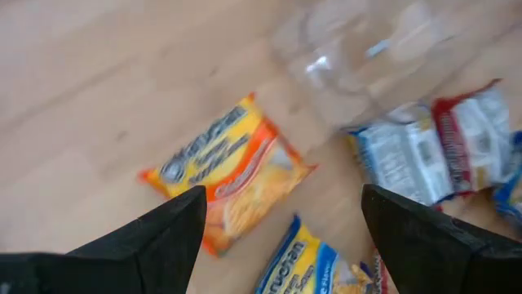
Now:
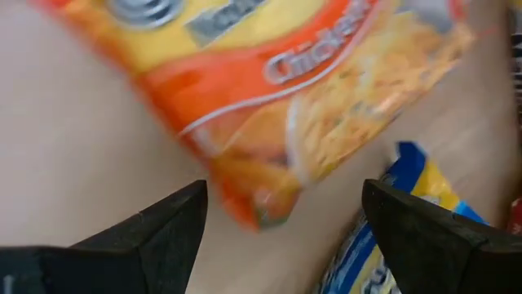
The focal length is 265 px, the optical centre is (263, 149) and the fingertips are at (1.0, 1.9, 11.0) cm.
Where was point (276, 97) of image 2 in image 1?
[219, 201]
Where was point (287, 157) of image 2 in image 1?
[223, 225]
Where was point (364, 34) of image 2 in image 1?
[255, 174]
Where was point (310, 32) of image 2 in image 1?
[232, 177]
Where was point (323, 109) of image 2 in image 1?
[239, 204]
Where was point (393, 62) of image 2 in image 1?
[268, 185]
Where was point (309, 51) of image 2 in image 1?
[232, 183]
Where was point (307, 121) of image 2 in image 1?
[231, 211]
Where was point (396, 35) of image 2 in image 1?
[269, 173]
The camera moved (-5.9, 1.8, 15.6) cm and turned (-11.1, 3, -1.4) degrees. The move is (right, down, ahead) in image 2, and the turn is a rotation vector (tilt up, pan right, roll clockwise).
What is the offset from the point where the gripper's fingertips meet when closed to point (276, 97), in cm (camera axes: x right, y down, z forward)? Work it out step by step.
Match in image 1: (219, 201)
Lens distortion: small
Corrected for the turn = (219, 201) rotated by (11.1, -3, 1.4) degrees = (205, 148)
Parallax in x = 205 - 276 = -71 px
Pixels from centre = 205 - 263 = -58 px
Depth = (focal length * move right - pixels from centre * move ahead) / parallax = (265 * (-5.9) - (-58) * 15.6) / (-71) = (-1563.5 - (-904.8)) / (-71) = -658.7 / (-71) = 9.3 cm
Right of the camera = (x - centre x) * depth / focal length = (276 - 263) * 9.3 / 265 = 0.5 cm
Down from the camera = (y - centre y) * depth / focal length = (97 - 149) * 9.3 / 265 = -1.8 cm
From the fingertips = (right, down, depth) - fingertips = (0.5, -1.8, 9.3) - (1.0, 1.9, 11.0) = (-0.5, -3.7, -1.7) cm
Between the fingers? no
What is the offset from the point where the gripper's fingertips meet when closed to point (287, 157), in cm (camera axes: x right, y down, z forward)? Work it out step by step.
Match in image 1: (223, 225)
Lens distortion: small
Corrected for the turn = (223, 225) rotated by (11.1, -3, 1.4) degrees = (209, 171)
Parallax in x = 209 - 287 = -78 px
Pixels from centre = 209 - 263 = -54 px
Depth = (focal length * move right - pixels from centre * move ahead) / parallax = (265 * (-5.9) - (-54) * 15.6) / (-78) = (-1563.5 - (-842.4)) / (-78) = -721.1 / (-78) = 9.2 cm
Right of the camera = (x - centre x) * depth / focal length = (287 - 263) * 9.2 / 265 = 0.8 cm
Down from the camera = (y - centre y) * depth / focal length = (157 - 149) * 9.2 / 265 = 0.3 cm
From the fingertips = (right, down, depth) - fingertips = (0.8, 0.3, 9.2) - (1.0, 1.9, 11.0) = (-0.2, -1.6, -1.8) cm
Between the fingers? no
